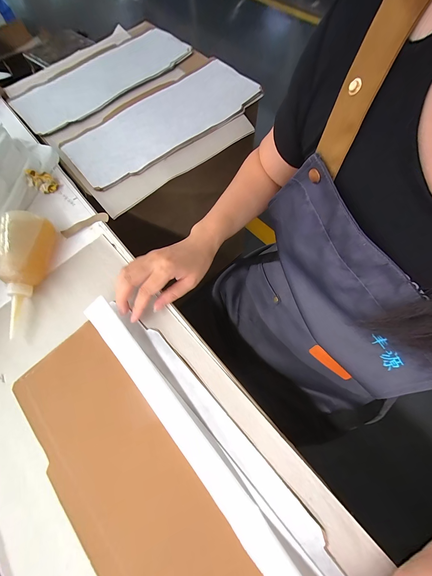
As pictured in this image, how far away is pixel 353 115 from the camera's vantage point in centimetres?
19.3

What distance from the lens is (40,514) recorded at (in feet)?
0.833

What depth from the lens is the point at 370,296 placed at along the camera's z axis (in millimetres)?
234

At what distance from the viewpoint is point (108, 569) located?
24.1 centimetres

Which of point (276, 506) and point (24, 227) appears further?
point (24, 227)

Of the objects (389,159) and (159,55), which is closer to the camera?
(389,159)

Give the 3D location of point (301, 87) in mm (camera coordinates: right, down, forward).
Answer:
(83, -193, 227)

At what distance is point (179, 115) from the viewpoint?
19.83 inches

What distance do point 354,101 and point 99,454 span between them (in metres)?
0.445

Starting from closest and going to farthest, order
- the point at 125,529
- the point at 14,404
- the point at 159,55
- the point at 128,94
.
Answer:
the point at 125,529, the point at 14,404, the point at 128,94, the point at 159,55

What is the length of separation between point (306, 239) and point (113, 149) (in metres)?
0.429

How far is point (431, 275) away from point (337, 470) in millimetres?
405

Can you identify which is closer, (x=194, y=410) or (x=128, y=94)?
(x=194, y=410)

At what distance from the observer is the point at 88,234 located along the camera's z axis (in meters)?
0.383

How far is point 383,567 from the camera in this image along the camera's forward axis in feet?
0.728

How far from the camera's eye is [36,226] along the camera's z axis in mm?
338

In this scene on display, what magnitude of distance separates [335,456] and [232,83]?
801 millimetres

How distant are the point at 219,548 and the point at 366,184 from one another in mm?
408

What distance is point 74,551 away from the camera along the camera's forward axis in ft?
0.793

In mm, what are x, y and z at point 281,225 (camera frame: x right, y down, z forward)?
(86, -82, 311)

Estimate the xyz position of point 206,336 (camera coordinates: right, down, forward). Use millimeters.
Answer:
(-20, 101, 494)

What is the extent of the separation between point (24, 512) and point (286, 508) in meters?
0.281

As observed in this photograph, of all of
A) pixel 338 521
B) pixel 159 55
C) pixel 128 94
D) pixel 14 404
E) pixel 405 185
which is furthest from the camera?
pixel 159 55
